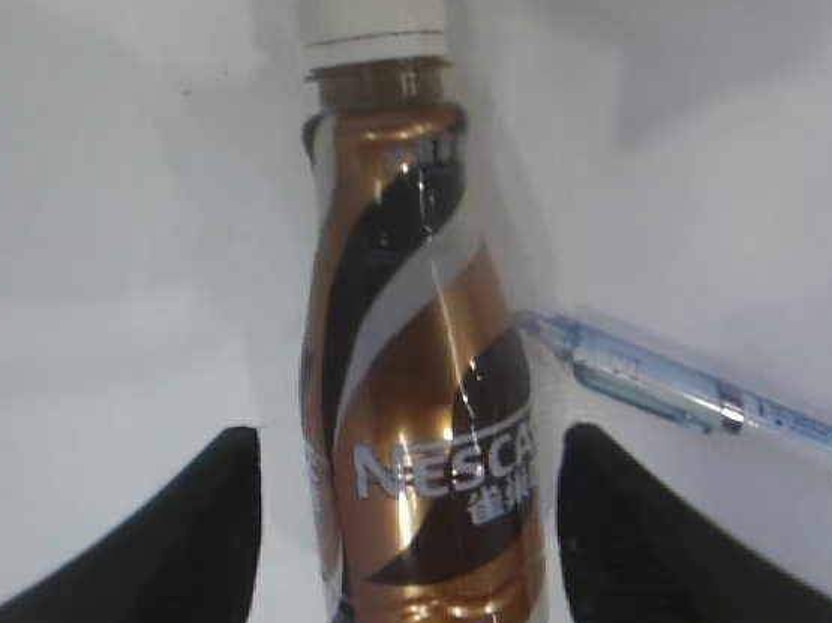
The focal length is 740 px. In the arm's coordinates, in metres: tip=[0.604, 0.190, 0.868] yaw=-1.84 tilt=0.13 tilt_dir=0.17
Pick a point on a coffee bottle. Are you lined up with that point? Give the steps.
Coffee bottle: pixel (418, 400)
Spot straight below the gripper: (417, 395)
Offset right in the image ≈ 0.000 m
Offset up in the image ≈ -0.001 m
Image right, in the arm's axes = (cos(yaw), sin(yaw)) = (cos(-1.84), sin(-1.84)) = (-0.266, -0.964)
Image up, in the arm's axes = (-sin(yaw), cos(yaw)) = (0.964, -0.266)
Move = offset right × image right + offset up × image up = 0.000 × (-0.266, -0.964) + (-0.001) × (0.964, -0.266) = (-0.001, 0.000) m
Target = tip + move = (0.604, 0.190) + (-0.001, 0.000) = (0.603, 0.190) m
Length of the move = √((-0.001)² + 0.000²) = 0.001 m
Lined up (within 0.02 m)? 0.001 < 0.02, so yes
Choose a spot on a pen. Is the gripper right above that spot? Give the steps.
Pen: pixel (711, 400)
Spot straight below the gripper: (417, 395)
Offset right in the image ≈ 0.078 m
Offset up in the image ≈ -0.018 m
Image right, in the arm's axes = (cos(yaw), sin(yaw)) = (cos(-1.84), sin(-1.84)) = (-0.266, -0.964)
Image up, in the arm's axes = (-sin(yaw), cos(yaw)) = (0.964, -0.266)
Move = offset right × image right + offset up × image up = 0.078 × (-0.266, -0.964) + (-0.018) × (0.964, -0.266) = (-0.038, -0.070) m
Target = tip + move = (0.604, 0.190) + (-0.038, -0.070) = (0.566, 0.120) m
Length of the move = √((-0.038)² + (-0.070)²) = 0.080 m
Lined up (within 0.02 m)? 0.080 ≥ 0.02, so no
